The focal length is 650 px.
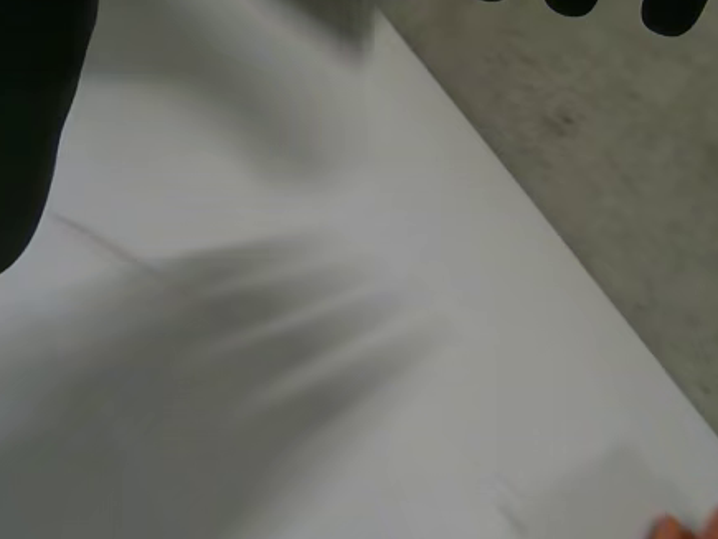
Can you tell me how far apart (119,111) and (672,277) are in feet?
1.72

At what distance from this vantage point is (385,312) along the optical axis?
335 mm

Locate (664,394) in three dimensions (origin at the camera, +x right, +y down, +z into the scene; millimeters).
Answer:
(270, 111, 576)

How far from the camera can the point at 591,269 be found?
0.65 m

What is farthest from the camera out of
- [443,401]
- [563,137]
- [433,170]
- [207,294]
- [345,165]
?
[563,137]

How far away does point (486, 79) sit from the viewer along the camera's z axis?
0.67m

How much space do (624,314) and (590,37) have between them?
27.2cm

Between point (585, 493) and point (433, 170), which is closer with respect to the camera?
point (585, 493)

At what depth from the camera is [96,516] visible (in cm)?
17.7

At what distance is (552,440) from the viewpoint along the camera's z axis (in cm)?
37.4

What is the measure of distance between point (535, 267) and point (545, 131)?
179mm

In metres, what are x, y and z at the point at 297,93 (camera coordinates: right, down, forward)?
(-0.040, -0.117, 0.424)

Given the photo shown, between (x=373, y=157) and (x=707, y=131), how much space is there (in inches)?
13.15

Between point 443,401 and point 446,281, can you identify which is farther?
point 446,281

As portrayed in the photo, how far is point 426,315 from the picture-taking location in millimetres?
361

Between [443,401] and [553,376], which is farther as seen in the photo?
[553,376]

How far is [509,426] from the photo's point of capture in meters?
0.35

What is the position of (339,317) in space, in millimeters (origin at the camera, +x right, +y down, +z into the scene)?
(-9, 22, 304)

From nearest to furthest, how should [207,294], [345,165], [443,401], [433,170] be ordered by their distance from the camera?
[207,294]
[443,401]
[345,165]
[433,170]

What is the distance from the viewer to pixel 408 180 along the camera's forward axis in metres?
0.46

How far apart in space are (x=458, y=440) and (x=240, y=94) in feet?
0.73

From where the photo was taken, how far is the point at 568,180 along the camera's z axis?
64.4cm

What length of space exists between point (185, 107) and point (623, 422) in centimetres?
36.3
